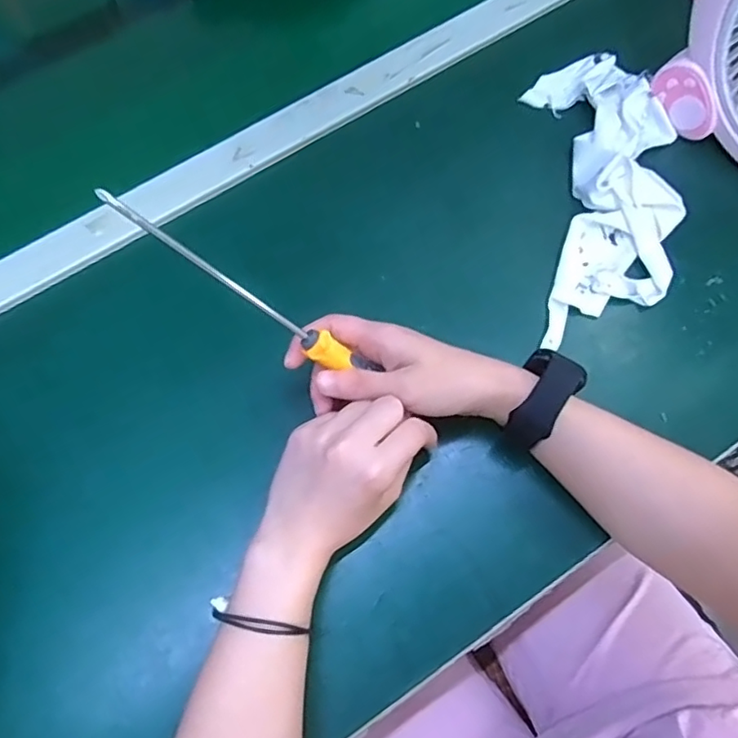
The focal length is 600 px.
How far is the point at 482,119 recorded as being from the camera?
52.9cm

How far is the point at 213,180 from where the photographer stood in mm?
517

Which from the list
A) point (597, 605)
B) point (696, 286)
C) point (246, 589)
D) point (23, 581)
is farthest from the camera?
point (597, 605)

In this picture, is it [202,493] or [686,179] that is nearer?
[202,493]

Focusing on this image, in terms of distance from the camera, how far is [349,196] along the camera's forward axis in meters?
0.555

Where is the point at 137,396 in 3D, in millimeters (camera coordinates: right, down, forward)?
(-172, 21, 448)

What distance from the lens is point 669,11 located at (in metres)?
0.480

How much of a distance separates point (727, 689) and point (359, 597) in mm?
323

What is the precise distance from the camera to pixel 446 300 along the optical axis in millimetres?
517

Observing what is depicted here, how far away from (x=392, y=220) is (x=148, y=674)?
15.85 inches

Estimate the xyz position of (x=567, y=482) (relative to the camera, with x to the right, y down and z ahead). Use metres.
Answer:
(0.133, 0.077, 0.404)

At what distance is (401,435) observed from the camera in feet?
1.233

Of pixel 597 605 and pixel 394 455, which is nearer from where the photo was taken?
pixel 394 455

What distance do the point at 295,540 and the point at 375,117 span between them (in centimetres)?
38.0

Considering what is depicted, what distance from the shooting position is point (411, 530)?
411 mm

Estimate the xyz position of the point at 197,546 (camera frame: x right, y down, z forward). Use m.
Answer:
(-0.120, 0.124, 0.416)

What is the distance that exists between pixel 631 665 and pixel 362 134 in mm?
510

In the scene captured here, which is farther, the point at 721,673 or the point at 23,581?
the point at 721,673

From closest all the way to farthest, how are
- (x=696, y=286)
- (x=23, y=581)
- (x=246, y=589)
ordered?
(x=246, y=589) → (x=23, y=581) → (x=696, y=286)

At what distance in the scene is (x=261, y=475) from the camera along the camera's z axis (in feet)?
1.417

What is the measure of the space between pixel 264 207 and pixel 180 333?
16.6cm

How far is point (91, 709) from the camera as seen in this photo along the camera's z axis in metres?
0.380

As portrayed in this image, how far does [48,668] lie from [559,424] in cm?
37.0
